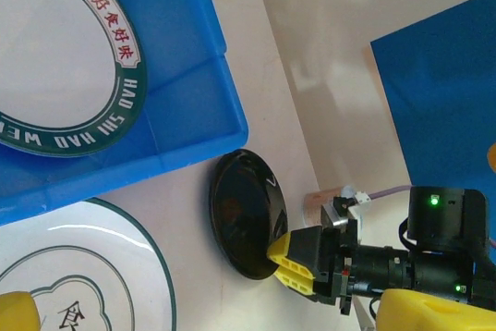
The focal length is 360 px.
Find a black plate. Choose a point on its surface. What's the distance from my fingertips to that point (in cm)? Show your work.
Where the fingertips would meet: at (207, 309), depth ≈ 9.4 cm
Black plate: at (247, 216), depth ≈ 43.0 cm
Forward = object depth − fingertip depth = 43.0 − 9.4 = 33.6 cm
Right of the fingertips ≈ 5.3 cm
Down from the fingertips ≈ 1.6 cm
Total distance = √(forward² + right² + down²) = √(33.6² + 5.3² + 1.6²) = 34.1 cm
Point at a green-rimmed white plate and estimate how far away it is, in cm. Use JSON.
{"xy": [16, 45], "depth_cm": 25.5}
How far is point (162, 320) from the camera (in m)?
0.296
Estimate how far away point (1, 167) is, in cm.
23.6
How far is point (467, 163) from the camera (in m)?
0.534
